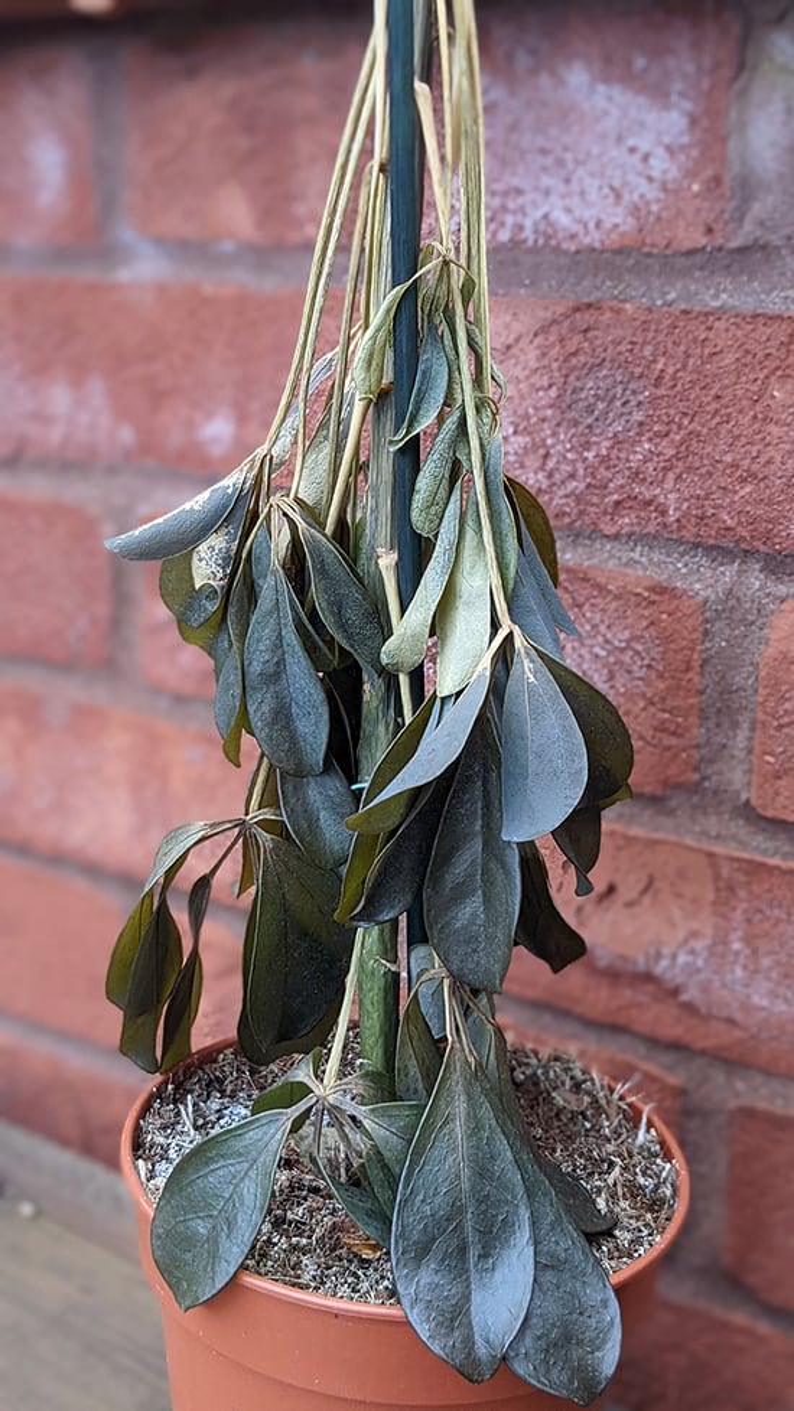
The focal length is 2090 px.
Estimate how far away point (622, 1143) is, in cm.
60.7
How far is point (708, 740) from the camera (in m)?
0.675
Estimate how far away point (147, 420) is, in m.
0.785
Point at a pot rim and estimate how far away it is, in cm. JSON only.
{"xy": [384, 1307], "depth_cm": 52.7}
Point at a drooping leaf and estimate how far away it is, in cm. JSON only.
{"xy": [464, 1229], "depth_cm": 51.8}
